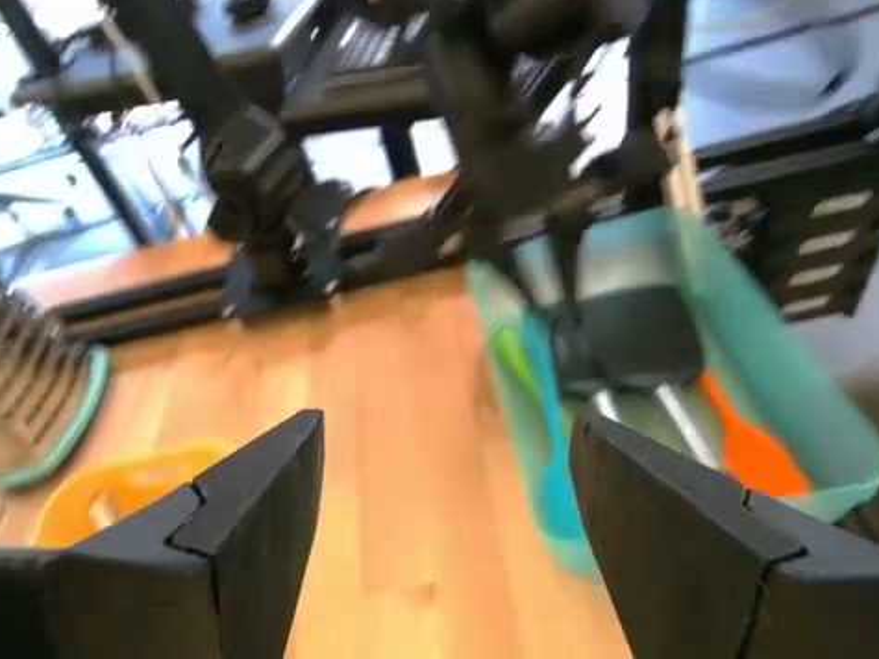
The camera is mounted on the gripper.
In this image, the teal tray at x=794, y=393 sits on the gripper's right.
Ignoring sideways offset, the teal tray at x=794, y=393 is ahead of the fingertips along the tool axis by 246 mm.
